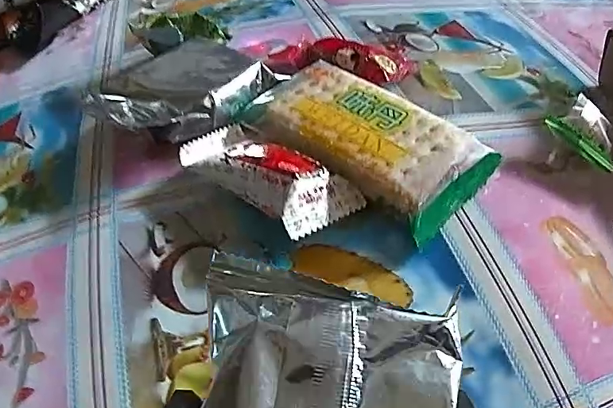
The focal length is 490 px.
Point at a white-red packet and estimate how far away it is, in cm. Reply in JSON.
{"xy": [289, 186], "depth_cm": 17.9}
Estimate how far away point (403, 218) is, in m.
0.182
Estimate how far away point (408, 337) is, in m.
0.110
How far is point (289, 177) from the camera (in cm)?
18.1
